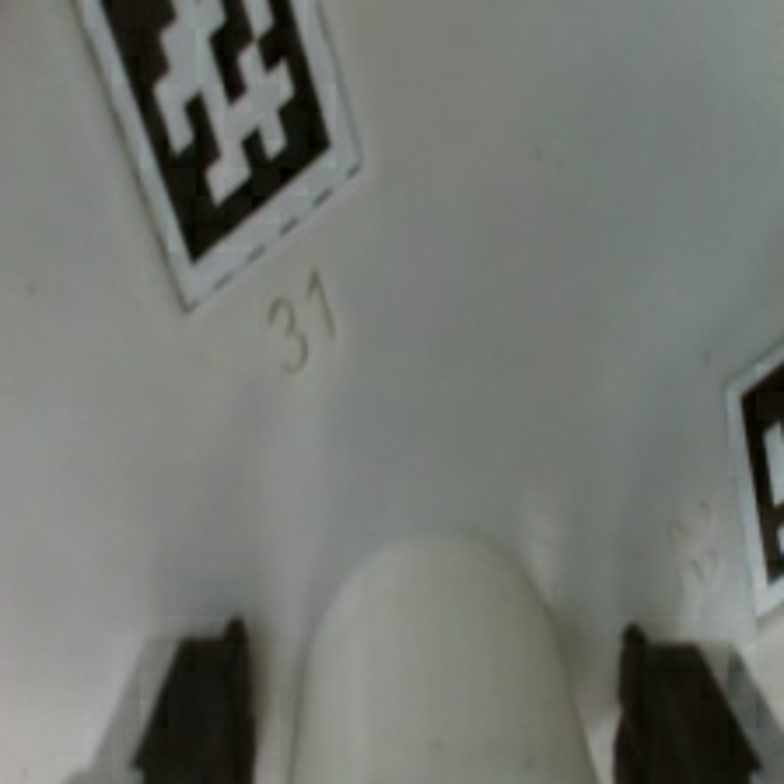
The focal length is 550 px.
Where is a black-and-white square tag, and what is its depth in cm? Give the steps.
Pixel: (232, 113)
Edge pixels: (135, 154), (336, 82)
Size in pixels = sqrt((336 - 135)**2 + (154 - 82)**2) = 214 px
Real size ~ 2.4 cm
Depth = focal length * real size / size in pixels = 550 * 2.4 / 214 = 6.2 cm
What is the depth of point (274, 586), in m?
0.08
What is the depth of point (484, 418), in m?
0.07
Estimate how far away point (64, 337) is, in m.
0.07
